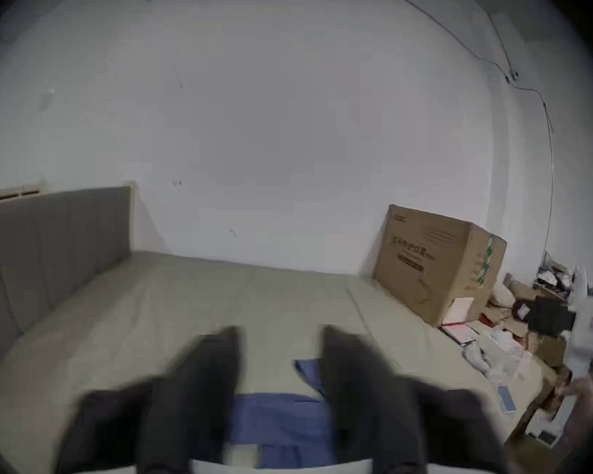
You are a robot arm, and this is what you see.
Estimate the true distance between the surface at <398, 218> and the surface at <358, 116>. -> About 65.7 cm
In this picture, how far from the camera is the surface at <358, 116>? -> About 105.0 cm
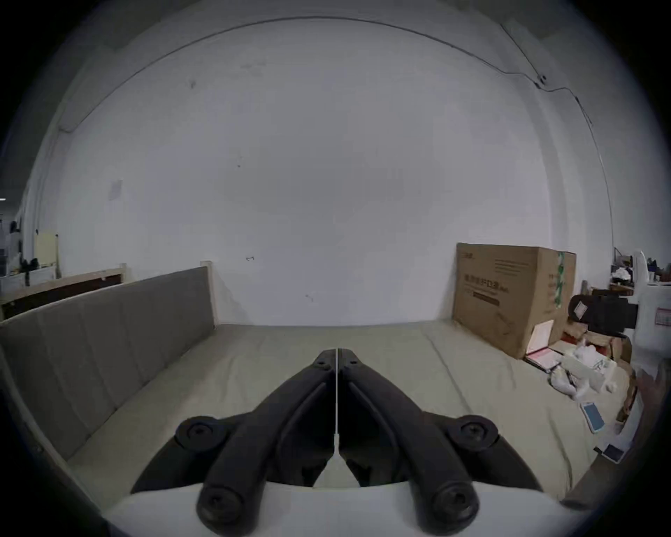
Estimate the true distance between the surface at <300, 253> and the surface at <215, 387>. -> About 76.0 cm
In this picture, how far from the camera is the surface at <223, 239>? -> About 101.1 cm
